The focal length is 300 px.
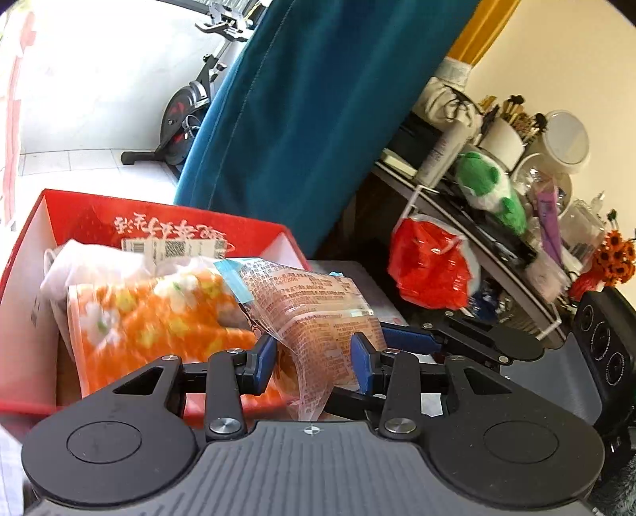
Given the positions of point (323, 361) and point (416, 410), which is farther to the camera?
point (323, 361)

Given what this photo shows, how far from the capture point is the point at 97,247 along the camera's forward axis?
0.22 metres

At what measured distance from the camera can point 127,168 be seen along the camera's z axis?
1392 mm

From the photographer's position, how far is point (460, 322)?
201mm

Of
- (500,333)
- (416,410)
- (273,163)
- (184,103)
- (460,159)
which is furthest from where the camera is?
(184,103)

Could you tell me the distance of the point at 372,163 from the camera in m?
0.47

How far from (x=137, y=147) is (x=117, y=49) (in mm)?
699

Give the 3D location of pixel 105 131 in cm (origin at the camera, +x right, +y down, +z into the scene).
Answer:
(-127.5, -83.6, 135.1)

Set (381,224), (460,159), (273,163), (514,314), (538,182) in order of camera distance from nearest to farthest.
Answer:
(273,163) → (514,314) → (460,159) → (538,182) → (381,224)

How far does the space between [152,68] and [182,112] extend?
46.2 centimetres

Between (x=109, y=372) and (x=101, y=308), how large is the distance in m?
0.05

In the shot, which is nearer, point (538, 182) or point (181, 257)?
point (181, 257)

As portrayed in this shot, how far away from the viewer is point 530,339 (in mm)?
172

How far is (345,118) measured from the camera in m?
0.39

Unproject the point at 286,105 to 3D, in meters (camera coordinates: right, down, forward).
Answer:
(-0.037, -0.225, 0.367)

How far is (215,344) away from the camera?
249 millimetres

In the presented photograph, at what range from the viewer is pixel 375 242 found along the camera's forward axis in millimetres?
930

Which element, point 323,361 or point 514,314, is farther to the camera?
point 514,314

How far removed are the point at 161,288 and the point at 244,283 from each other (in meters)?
0.12

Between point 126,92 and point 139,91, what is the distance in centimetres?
8.4

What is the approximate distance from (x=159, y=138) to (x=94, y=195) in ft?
5.85

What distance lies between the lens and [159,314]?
0.22 m

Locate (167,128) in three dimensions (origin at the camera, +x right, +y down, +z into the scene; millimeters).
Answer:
(-825, -791, 1415)
